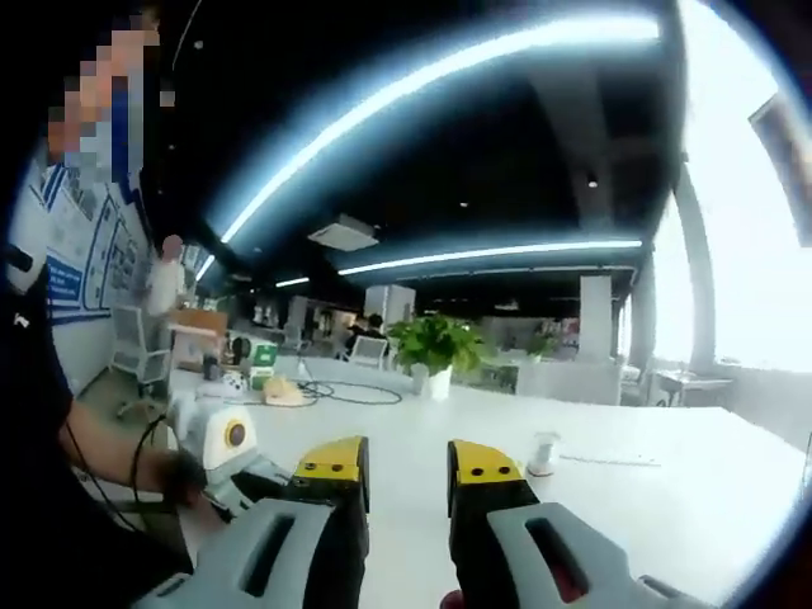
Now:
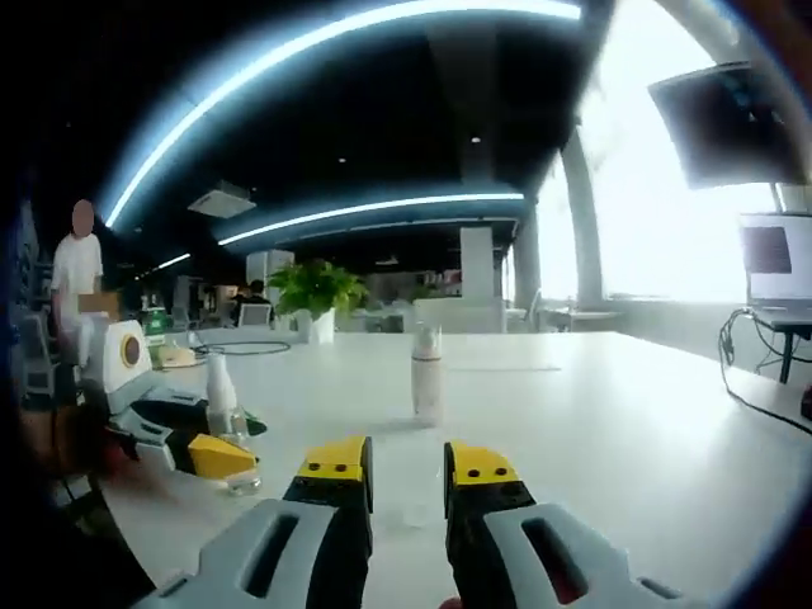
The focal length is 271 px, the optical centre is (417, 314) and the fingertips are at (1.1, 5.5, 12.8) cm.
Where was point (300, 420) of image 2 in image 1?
[403, 493]
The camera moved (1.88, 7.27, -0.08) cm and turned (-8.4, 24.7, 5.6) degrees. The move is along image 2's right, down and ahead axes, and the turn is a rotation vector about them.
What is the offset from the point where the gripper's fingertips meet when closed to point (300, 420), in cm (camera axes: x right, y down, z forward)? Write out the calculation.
Same point in image 1: (403, 493)
Lens distortion: too large to triangulate
Estimated depth ≈ 30.1 cm
Right of the camera ≈ -14.9 cm
Down from the camera ≈ 13.5 cm
From the fingertips = (right, down, depth) − fingertips = (-14.9, 13.5, 30.1) − (1.1, 5.5, 12.8) = (-16.0, 8.0, 17.3) cm
Is that point where the fingertips would close? no
